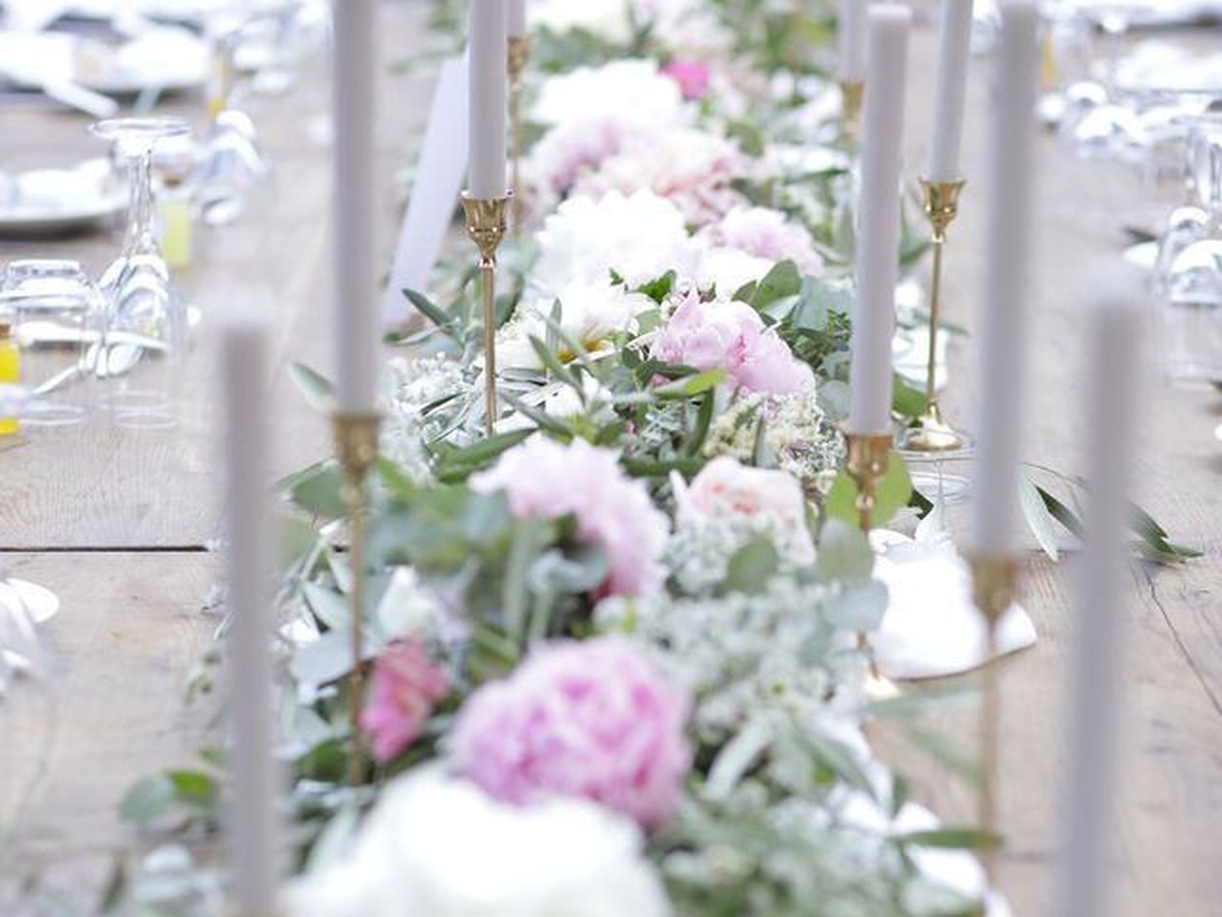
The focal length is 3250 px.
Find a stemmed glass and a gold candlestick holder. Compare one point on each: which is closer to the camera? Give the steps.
Stemmed glass: pixel (144, 276), depth ≈ 228.8 cm
Gold candlestick holder: pixel (356, 501), depth ≈ 148.8 cm
Comparison: 148.8 < 228.8
Answer: gold candlestick holder
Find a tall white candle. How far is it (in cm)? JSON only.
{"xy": [251, 619], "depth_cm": 127.7}
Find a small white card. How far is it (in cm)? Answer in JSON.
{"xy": [432, 190], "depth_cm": 224.0}
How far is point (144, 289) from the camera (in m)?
2.290
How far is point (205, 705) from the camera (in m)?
1.685
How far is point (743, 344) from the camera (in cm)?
183.5
